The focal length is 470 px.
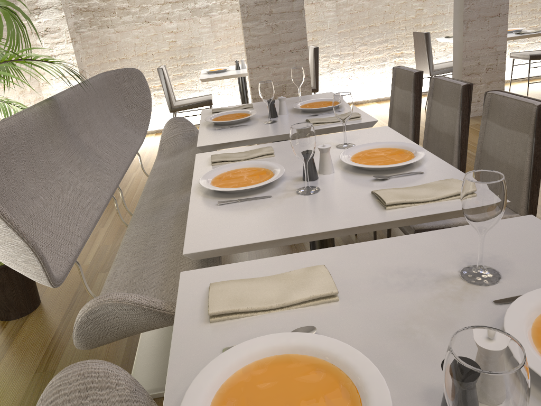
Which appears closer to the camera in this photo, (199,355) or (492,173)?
(199,355)

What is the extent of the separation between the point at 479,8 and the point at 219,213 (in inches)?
175

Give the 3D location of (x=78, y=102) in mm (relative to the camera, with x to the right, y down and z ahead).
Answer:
(-1030, -433, 2517)

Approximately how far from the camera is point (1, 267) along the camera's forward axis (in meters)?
2.33

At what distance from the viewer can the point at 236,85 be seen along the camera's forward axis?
6.23 metres

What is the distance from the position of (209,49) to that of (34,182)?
4575 millimetres

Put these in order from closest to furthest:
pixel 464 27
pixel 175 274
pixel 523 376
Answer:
1. pixel 523 376
2. pixel 175 274
3. pixel 464 27

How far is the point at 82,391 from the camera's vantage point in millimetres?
976

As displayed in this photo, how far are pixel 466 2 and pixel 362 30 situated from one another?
5.37 feet

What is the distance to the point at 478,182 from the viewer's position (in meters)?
0.91

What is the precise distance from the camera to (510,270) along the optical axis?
39.9 inches

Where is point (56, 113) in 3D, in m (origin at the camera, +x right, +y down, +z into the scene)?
(-0.99, -0.32, 2.16)

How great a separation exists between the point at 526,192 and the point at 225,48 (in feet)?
15.9

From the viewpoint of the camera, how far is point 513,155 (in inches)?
75.0

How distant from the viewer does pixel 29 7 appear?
4269mm

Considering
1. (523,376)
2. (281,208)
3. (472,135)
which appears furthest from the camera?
(472,135)

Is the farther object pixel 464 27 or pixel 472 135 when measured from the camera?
pixel 464 27

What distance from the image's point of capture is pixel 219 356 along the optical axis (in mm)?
818

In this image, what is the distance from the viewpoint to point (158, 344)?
2.08m

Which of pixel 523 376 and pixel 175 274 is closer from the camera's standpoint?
pixel 523 376

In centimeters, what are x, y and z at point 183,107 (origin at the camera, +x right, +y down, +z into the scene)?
(-100, -88, 539)

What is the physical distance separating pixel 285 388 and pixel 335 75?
19.5 ft

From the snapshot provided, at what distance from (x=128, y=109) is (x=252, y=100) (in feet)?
5.67
